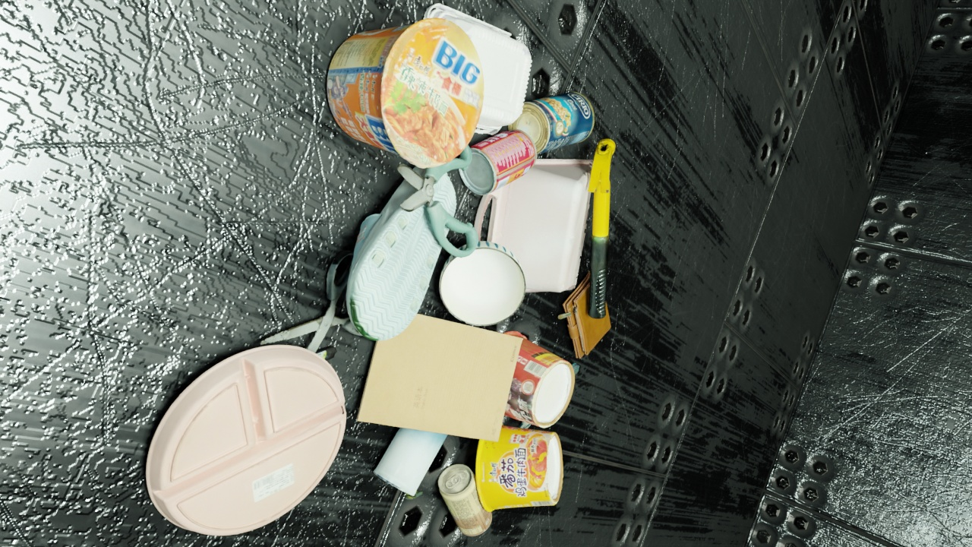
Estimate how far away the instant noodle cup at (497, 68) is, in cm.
87.6
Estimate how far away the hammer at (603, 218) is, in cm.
114.3
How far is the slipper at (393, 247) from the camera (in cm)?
83.3
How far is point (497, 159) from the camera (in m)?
0.90
